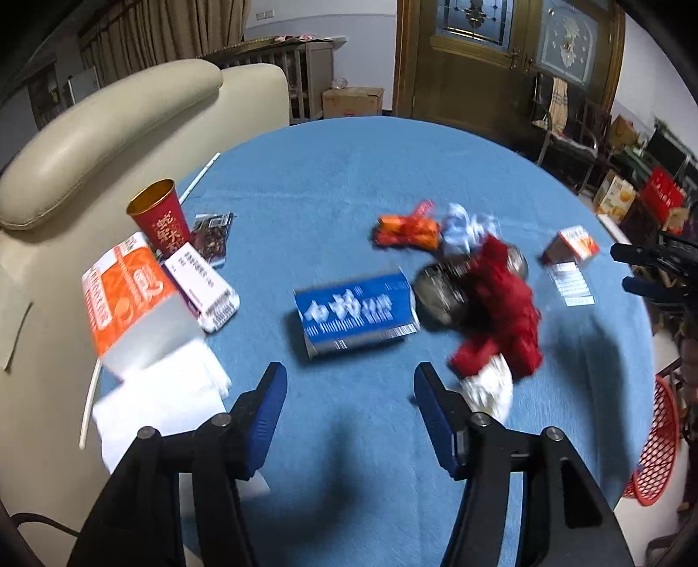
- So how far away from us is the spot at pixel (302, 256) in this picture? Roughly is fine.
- Looks like 28 centimetres.
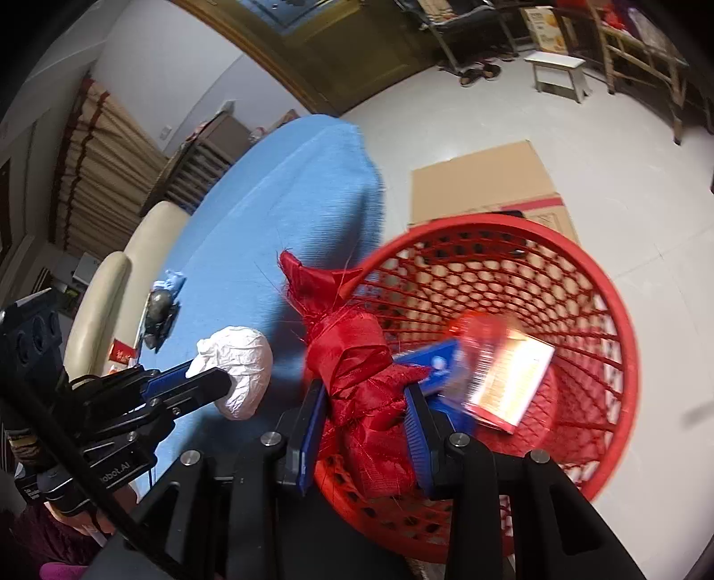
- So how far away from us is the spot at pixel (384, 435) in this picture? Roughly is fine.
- Looks like 11 centimetres.
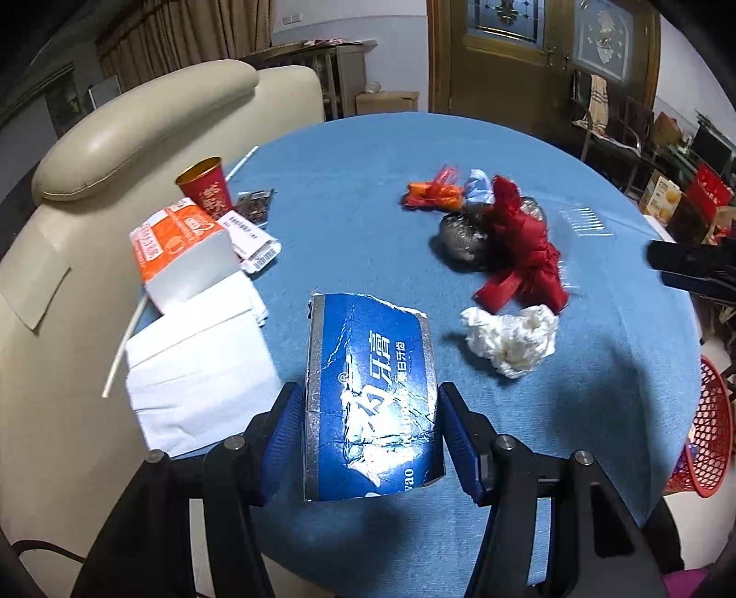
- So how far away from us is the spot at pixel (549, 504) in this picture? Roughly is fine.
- Looks like 13 centimetres.
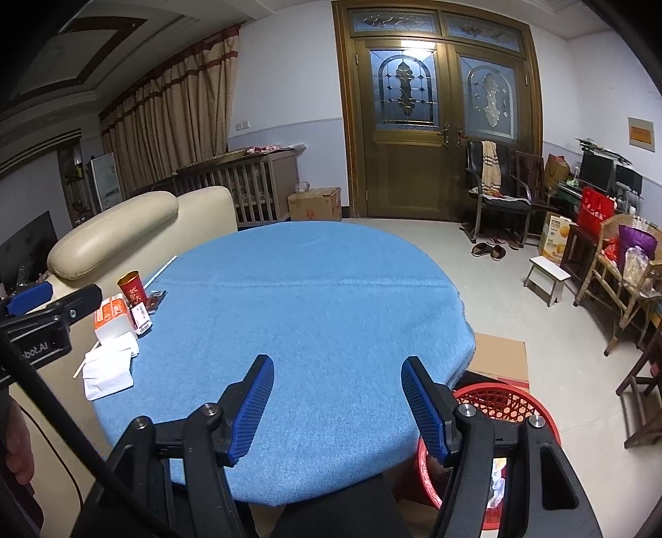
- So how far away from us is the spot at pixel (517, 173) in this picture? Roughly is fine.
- Looks like 196 centimetres.
